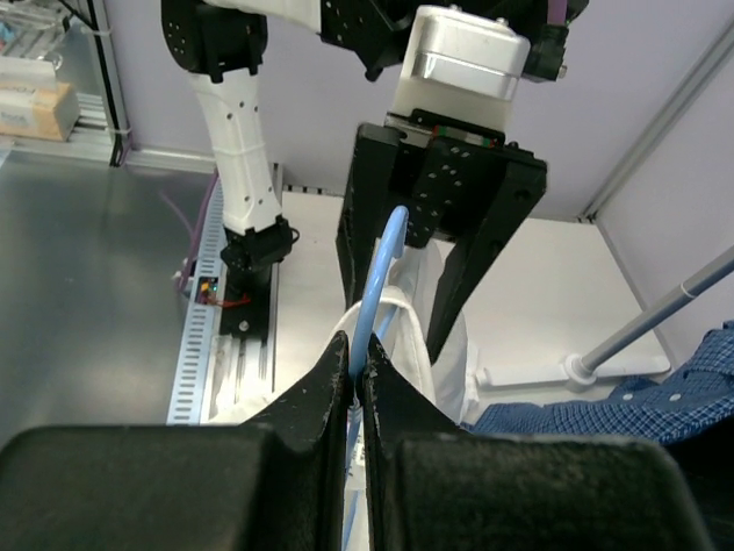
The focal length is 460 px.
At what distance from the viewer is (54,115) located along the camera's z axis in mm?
777

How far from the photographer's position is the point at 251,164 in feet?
1.80

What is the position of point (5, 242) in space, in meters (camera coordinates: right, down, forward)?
(-0.536, -0.049, 0.667)

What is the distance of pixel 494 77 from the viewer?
192 mm

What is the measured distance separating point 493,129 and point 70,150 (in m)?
0.85

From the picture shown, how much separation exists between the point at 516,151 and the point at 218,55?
361 mm

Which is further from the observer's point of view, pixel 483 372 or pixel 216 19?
pixel 483 372

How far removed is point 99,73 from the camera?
2.380ft

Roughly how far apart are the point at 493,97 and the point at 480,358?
1.908 feet

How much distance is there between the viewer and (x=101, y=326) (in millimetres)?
622

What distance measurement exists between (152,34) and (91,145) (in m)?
0.26

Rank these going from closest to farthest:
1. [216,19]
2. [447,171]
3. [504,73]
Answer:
1. [504,73]
2. [447,171]
3. [216,19]

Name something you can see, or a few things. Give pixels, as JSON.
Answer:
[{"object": "hanger wire", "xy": [379, 276]}]

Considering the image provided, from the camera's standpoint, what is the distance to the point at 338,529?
0.219 feet

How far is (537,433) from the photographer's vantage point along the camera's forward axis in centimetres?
48.9

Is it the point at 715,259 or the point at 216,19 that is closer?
the point at 216,19

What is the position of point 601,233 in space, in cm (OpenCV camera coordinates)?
(53.0, -9.6, 102.5)

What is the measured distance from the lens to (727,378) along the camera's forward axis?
0.38 m
